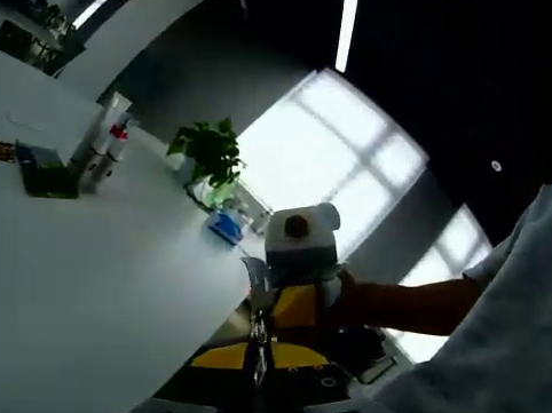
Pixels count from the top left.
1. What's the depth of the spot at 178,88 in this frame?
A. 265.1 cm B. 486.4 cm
A
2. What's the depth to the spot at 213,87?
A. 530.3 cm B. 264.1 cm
B
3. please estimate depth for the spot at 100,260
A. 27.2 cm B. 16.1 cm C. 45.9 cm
A
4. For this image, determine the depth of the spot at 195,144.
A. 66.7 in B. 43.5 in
B
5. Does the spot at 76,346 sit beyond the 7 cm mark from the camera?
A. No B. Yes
B
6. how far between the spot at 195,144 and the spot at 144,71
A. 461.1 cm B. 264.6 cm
B
